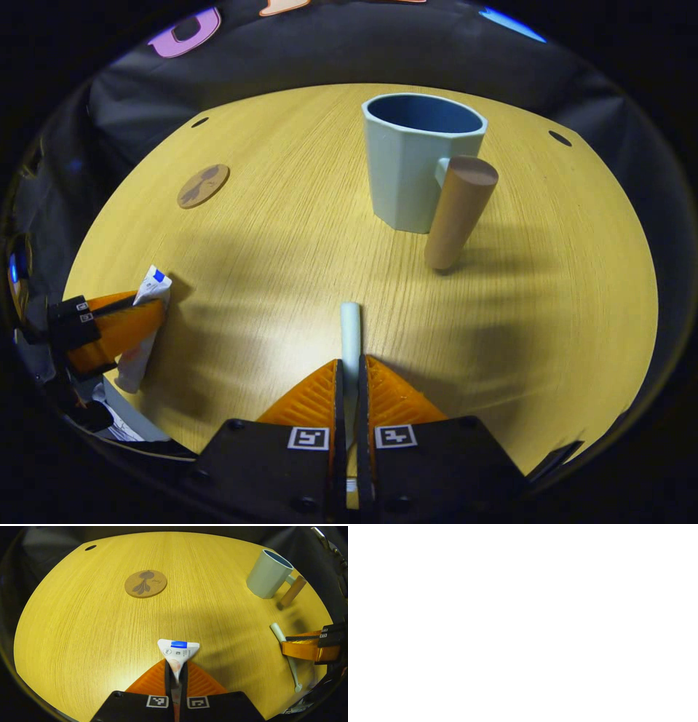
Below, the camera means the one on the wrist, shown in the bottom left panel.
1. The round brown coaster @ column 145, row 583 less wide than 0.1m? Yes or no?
yes
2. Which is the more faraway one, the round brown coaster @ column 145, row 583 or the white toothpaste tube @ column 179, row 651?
round brown coaster
